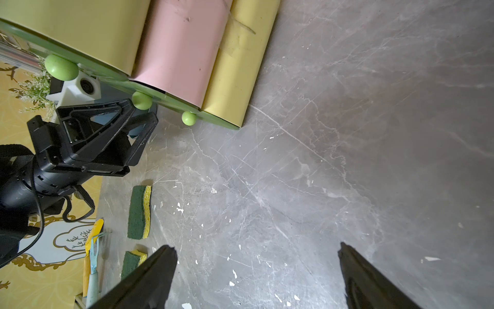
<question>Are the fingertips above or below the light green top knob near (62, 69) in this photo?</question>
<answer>below</answer>
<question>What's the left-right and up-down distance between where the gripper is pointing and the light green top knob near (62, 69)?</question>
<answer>left: 16.8 cm, up: 8.3 cm</answer>
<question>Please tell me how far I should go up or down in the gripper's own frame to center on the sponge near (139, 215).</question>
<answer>down: 19.9 cm</answer>
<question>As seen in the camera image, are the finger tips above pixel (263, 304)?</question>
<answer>yes</answer>
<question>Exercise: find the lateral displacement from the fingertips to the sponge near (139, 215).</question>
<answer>left: 25.7 cm</answer>
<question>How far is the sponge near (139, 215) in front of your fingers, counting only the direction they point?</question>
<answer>22.9 cm</answer>
